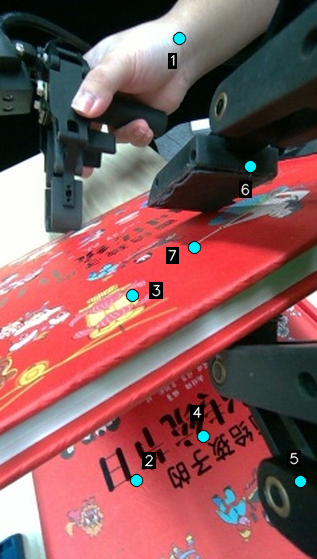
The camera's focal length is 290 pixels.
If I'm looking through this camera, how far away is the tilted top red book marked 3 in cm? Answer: 7.7 cm.
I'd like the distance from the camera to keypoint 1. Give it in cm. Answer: 26.6 cm.
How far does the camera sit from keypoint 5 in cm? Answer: 4.8 cm.
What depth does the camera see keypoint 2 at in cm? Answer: 13.3 cm.
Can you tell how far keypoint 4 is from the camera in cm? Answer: 13.8 cm.
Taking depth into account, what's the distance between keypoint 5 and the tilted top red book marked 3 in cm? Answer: 5.1 cm.
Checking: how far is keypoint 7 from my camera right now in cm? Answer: 8.7 cm.
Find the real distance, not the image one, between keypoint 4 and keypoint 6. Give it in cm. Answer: 12.1 cm.
